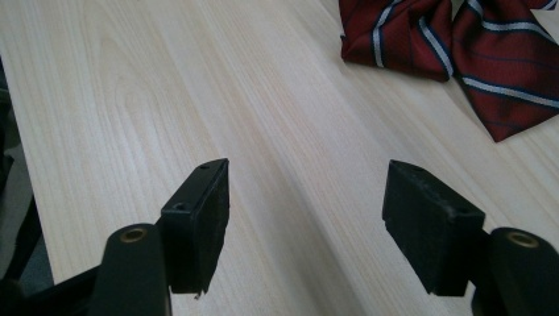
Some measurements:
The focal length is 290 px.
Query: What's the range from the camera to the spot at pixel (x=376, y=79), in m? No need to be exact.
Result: In this image, the depth of the spot at pixel (x=376, y=79) is roughly 0.18 meters.
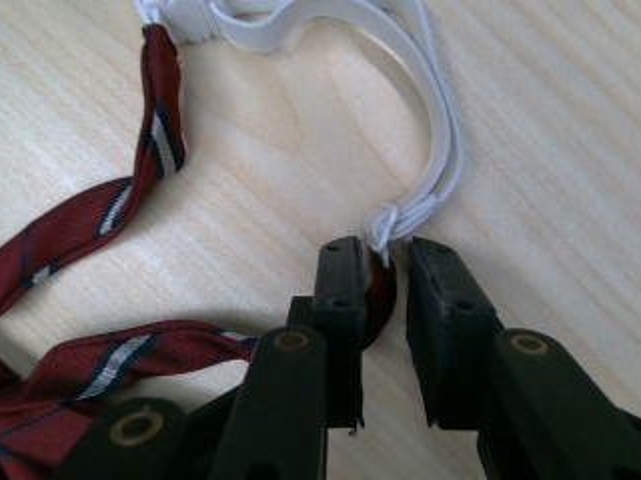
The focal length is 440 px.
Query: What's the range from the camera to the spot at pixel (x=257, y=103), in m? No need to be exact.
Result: In this image, the depth of the spot at pixel (x=257, y=103) is roughly 0.11 meters.
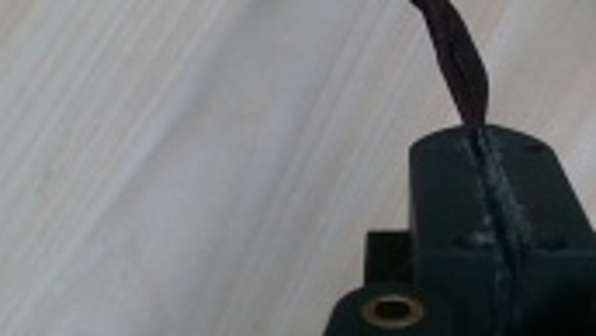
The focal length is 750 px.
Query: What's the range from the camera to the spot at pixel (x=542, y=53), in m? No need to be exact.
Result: In this image, the depth of the spot at pixel (x=542, y=53) is roughly 0.22 meters.
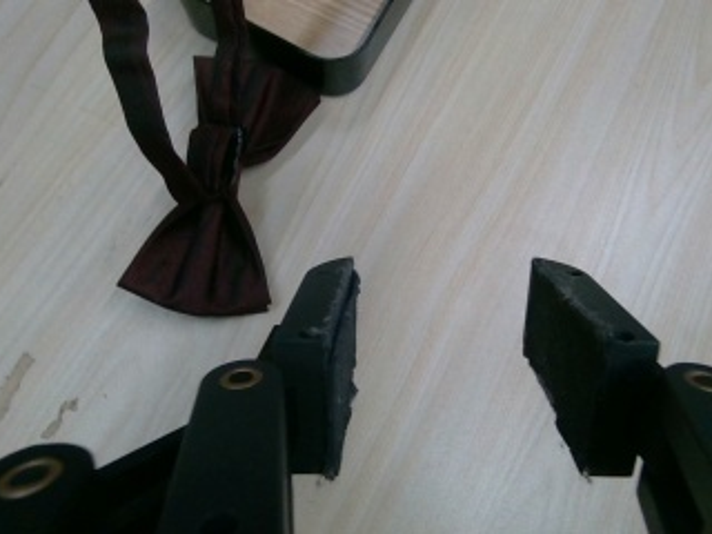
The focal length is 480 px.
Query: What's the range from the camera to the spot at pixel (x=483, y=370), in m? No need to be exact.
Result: In this image, the depth of the spot at pixel (x=483, y=370) is roughly 0.21 meters.
